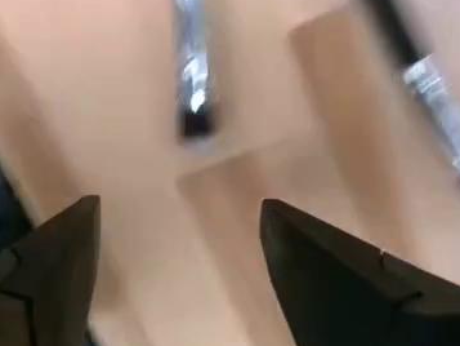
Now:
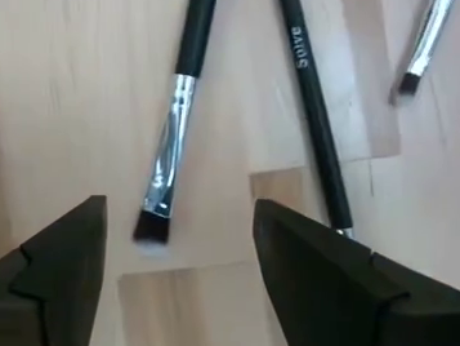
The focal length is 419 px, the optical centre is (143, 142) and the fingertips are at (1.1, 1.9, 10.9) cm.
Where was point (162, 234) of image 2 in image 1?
[208, 126]
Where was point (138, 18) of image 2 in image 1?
out of view
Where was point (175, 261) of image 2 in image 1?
[229, 148]
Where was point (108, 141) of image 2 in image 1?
[125, 50]
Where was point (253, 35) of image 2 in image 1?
out of view
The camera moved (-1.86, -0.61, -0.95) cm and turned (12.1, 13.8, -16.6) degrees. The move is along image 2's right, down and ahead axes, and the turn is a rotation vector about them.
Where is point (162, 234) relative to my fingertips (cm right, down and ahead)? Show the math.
In image 1: (208, 126)
Lens distortion: small
With the camera's turn undone = (208, 126) rotated by (-12.1, -13.8, 16.6) degrees = (97, 219)
Shift in x = 97 - 162 = -65 px
Pixels from centre = 97 - 143 = -46 px
Depth = (focal length * move right - pixels from centre * move ahead) / shift = (419 * (-1.86) - (-46) * (-0.95)) / (-65) = (-779.34 - 43.7) / (-65) = -823.04 / (-65) = 12.7 cm
Right of the camera = (x - centre x) * depth / focal length = (162 - 143) * 12.7 / 419 = 0.6 cm
Down from the camera = (y - centre y) * depth / focal length = (234 - 142) * 12.7 / 419 = 2.8 cm
From the fingertips = (right, down, depth) - fingertips = (0.6, 2.8, 12.7) - (1.1, 1.9, 10.9) = (-0.5, 0.9, 1.8) cm
Would closing now pinch that exact spot? maybe
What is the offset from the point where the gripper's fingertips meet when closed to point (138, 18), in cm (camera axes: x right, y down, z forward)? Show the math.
In image 1: out of view, so can't triangulate
Depth ≈ 12.5 cm
Right of the camera = (x - centre x) * depth / focal length = (138 - 143) * 12.5 / 419 = -0.1 cm
Down from the camera = (y - centre y) * depth / focal length = (18 - 142) * 12.5 / 419 = -3.7 cm
From the fingertips = (right, down, depth) - fingertips = (-0.1, -3.7, 12.5) - (1.1, 1.9, 10.9) = (-1.2, -5.6, 1.6) cm
Would closing now pinch that exact spot? no
